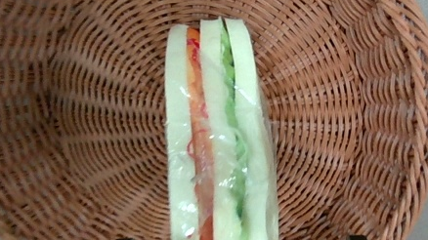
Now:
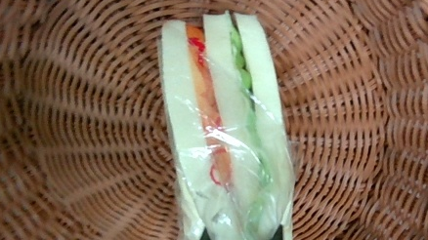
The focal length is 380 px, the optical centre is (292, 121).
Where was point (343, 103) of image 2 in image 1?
[325, 92]
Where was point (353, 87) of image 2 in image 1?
[333, 78]
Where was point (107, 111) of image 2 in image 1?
[122, 103]
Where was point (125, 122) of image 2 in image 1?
[138, 112]
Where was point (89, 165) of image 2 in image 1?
[107, 151]
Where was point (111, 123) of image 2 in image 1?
[126, 113]
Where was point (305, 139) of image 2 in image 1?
[293, 123]
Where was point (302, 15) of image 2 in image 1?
[288, 17]
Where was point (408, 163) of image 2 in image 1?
[382, 142]
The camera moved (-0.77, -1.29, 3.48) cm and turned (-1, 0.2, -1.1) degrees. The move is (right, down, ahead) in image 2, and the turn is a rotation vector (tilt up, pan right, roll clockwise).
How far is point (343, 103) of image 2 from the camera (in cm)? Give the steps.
In image 1: (325, 92)
Lens distortion: small
Without the rotation = (325, 92) rotated by (1, -0.2, 1.1) degrees = (324, 86)
Parallax in x = 324 - 343 = -19 px
Pixels from centre = 324 - 292 = 32 px
Depth = (focal length * move right - pixels from centre * move ahead) / parallax = (380 * (-0.77) - 32 * 3.48) / (-19) = (-292.6 - 111.36) / (-19) = -403.96 / (-19) = 21.3 cm
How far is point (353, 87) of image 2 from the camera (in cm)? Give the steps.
In image 1: (333, 78)
Lens distortion: small
Without the rotation = (333, 78) rotated by (1, -0.2, 1.1) degrees = (333, 72)
Parallax in x = 333 - 353 = -20 px
Pixels from centre = 333 - 292 = 41 px
Depth = (focal length * move right - pixels from centre * move ahead) / parallax = (380 * (-0.77) - 41 * 3.48) / (-20) = (-292.6 - 142.68) / (-20) = -435.28 / (-20) = 21.8 cm
